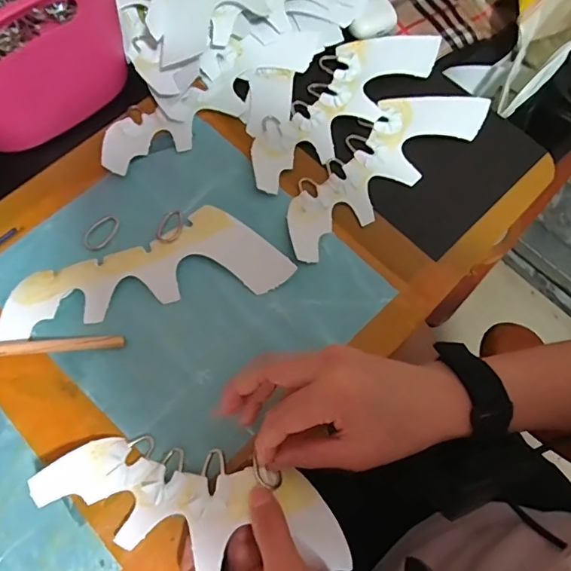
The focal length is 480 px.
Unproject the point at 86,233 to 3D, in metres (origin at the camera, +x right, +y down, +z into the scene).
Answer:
(-0.164, -0.043, 0.399)

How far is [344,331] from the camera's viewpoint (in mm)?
384

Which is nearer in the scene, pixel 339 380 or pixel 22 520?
pixel 339 380

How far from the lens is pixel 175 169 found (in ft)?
1.390

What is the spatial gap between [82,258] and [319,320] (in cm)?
20.1

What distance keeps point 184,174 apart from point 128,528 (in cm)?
27.8

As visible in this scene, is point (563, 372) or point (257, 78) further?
point (257, 78)

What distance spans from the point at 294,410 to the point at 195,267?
0.516 ft

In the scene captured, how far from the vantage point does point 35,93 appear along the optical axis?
375mm

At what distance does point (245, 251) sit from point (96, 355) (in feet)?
0.458

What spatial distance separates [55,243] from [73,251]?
17mm

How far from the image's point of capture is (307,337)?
0.381m

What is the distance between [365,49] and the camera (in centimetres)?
47.3

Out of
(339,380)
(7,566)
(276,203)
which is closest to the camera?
(339,380)

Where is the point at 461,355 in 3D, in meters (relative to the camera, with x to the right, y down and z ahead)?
(0.116, 0.047, 0.320)

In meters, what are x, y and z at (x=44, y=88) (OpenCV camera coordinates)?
(-0.188, -0.154, 0.378)

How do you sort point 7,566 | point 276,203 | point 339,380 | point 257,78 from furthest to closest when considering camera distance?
point 257,78
point 276,203
point 7,566
point 339,380

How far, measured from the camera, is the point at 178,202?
414 millimetres

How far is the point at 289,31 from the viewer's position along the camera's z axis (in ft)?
1.521

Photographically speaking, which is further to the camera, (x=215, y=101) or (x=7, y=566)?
(x=215, y=101)

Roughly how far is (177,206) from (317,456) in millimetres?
235

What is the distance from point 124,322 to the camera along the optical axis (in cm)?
37.6

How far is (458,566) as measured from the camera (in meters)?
0.353
